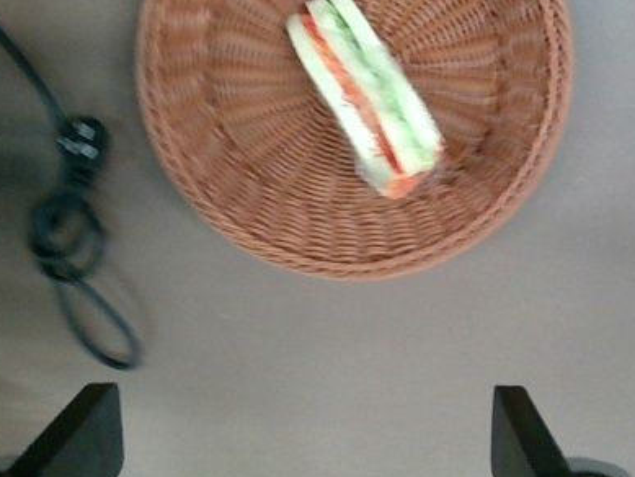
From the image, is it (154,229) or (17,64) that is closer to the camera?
(17,64)

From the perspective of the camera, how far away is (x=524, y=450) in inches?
4.62

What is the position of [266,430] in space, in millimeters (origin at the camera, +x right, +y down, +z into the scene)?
(-46, 176, 604)

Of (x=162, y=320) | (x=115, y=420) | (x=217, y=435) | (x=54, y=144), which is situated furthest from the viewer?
(x=217, y=435)

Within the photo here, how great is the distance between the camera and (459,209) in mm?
470

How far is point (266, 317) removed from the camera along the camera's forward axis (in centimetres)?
55.6

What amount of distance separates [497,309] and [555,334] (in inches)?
2.33

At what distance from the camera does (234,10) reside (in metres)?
0.446

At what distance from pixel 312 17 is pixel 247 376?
1.055 ft

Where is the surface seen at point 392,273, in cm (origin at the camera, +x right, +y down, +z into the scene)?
(5.6, 2.6, 47.4)

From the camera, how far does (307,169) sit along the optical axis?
0.489 metres

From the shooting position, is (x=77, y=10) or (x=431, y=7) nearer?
(x=431, y=7)

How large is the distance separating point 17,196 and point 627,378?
21.56 inches

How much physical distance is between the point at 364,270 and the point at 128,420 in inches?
11.24

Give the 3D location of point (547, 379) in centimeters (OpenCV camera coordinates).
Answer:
(20.8, 12.7, 57.0)

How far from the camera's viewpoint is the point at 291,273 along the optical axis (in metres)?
0.539

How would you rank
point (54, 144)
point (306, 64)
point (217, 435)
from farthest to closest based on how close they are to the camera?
1. point (217, 435)
2. point (54, 144)
3. point (306, 64)

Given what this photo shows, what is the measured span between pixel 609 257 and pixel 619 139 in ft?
0.335

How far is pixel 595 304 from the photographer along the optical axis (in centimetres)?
53.7

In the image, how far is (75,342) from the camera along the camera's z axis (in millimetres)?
575

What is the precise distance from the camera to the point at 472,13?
0.433 m

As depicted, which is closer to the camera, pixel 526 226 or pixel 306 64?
pixel 306 64

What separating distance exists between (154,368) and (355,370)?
0.178m
